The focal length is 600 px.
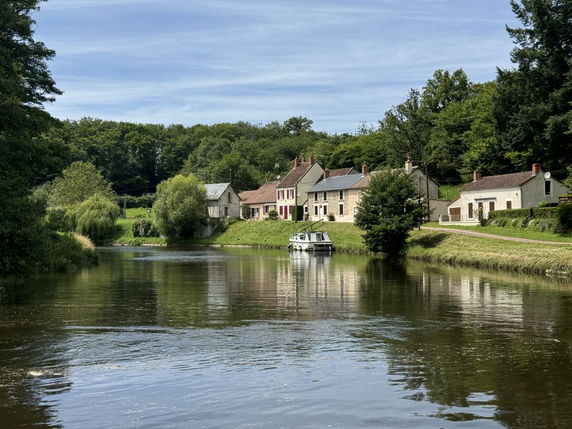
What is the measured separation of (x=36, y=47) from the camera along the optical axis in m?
35.4

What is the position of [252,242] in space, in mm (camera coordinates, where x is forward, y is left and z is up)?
(75938, 4173, -3471)

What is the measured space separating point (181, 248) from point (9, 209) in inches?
1976

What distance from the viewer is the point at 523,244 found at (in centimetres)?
4028

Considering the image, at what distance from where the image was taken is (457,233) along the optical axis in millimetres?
50094

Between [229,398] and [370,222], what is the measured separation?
42.9 meters

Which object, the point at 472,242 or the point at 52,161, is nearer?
the point at 52,161

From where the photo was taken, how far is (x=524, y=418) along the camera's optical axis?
32.4 feet

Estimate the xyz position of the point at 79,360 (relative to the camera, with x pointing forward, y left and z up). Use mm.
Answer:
(13914, 4748, -3347)

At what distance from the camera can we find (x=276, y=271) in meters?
39.6

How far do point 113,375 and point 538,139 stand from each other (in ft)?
153

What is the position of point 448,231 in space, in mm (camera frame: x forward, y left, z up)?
(52188, -14001, -1470)

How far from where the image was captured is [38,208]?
27312 mm

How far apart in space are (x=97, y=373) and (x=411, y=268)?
1201 inches

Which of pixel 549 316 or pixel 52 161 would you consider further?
pixel 52 161

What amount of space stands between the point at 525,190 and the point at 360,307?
4344cm

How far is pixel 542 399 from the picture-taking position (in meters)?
10.9

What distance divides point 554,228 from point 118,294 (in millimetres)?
33991

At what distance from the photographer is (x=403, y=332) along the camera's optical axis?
17.2m

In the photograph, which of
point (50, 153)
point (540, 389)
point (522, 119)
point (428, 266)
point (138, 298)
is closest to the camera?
point (540, 389)

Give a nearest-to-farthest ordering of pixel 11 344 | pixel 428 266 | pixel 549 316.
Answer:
pixel 11 344 → pixel 549 316 → pixel 428 266

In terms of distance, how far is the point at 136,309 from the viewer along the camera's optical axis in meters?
21.8

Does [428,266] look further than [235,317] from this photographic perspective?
Yes
